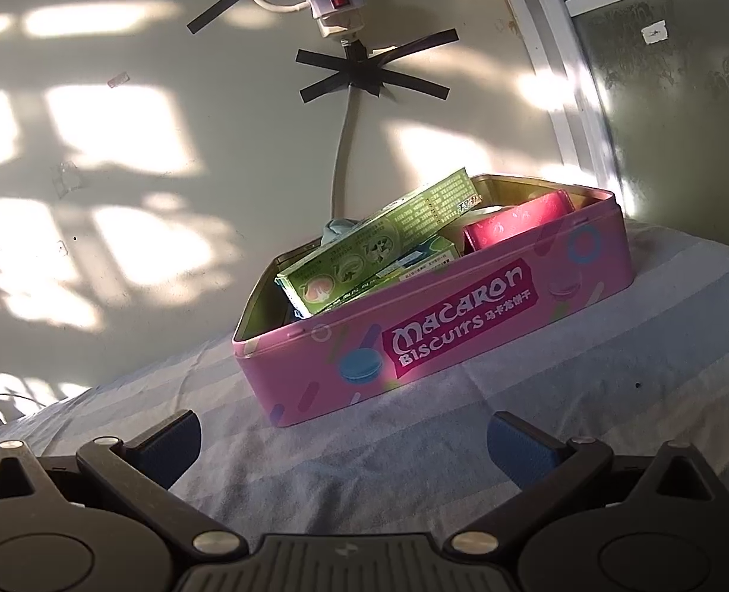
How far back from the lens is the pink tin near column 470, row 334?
0.276 metres

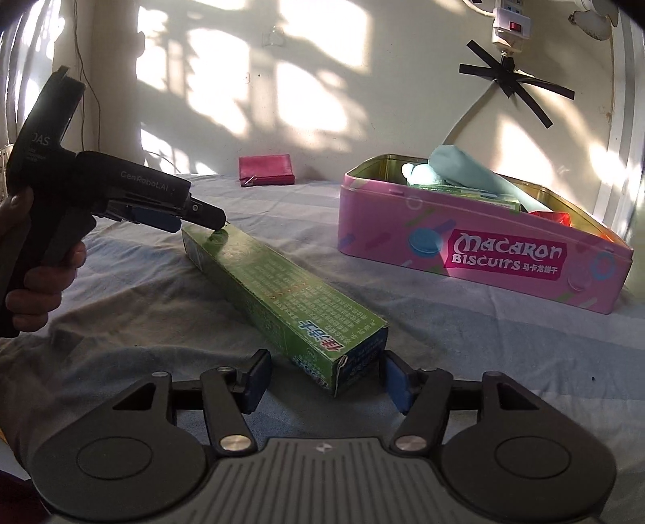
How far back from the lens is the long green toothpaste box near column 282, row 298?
0.137 metres

